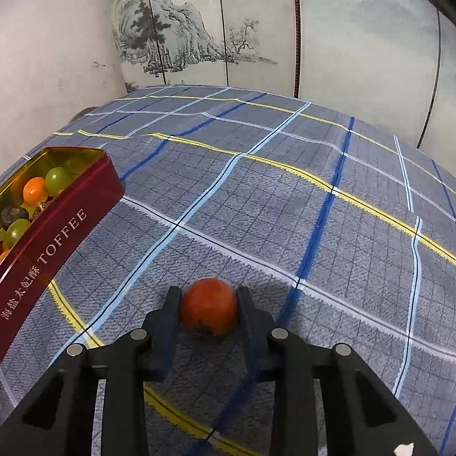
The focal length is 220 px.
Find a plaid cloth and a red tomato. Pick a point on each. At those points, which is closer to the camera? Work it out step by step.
Plaid cloth: at (315, 196), depth ≈ 18.1 cm
Red tomato: at (209, 307), depth ≈ 10.0 cm
Compare the depths: 10.0 < 18.1
Answer: red tomato
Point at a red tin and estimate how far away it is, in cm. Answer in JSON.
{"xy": [44, 259], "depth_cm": 13.9}
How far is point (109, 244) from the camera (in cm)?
16.9
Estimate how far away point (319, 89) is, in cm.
55.6
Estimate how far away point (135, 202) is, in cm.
19.9
